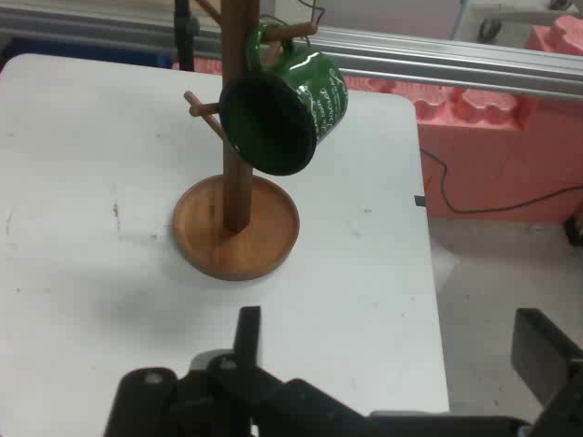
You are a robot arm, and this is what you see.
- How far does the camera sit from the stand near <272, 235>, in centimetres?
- That's 66.0 centimetres.
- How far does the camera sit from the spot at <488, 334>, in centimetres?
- That's 128.7 centimetres.
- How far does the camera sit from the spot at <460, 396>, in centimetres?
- That's 119.7 centimetres.
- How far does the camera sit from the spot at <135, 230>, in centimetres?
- That's 66.5 centimetres.
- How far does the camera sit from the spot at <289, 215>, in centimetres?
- That's 67.6 centimetres.
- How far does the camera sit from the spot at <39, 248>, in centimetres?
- That's 63.8 centimetres.
